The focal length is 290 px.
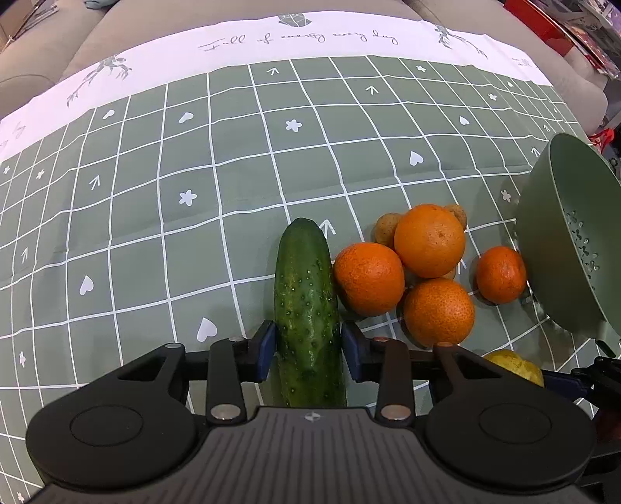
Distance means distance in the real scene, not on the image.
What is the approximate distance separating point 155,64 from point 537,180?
0.433 metres

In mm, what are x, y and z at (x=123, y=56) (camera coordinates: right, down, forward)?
(-278, -298, 277)

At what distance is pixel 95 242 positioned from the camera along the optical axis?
18.4 cm

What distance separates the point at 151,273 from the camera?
18.2 cm

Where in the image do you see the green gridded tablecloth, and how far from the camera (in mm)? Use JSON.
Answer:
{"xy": [155, 193], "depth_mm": 202}

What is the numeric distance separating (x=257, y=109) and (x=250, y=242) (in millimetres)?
134

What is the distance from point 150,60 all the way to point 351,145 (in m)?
0.299

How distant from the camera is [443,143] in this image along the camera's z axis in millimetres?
243

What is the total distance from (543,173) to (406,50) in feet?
0.877

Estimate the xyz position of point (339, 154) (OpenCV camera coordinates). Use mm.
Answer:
(23, -85, 225)

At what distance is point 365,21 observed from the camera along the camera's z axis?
330mm

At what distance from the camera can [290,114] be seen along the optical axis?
23.8 centimetres

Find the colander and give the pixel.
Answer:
[562, 248]

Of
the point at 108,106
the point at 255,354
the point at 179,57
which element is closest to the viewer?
the point at 255,354

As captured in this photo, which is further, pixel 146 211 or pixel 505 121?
pixel 505 121

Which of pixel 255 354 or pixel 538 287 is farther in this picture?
pixel 538 287

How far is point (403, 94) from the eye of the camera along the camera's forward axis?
0.264 meters

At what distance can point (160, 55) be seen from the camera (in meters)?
0.273

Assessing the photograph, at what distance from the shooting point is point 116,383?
0.061 metres

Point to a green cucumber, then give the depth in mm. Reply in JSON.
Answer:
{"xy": [306, 310], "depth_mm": 141}

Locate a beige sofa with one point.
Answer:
(232, 15)
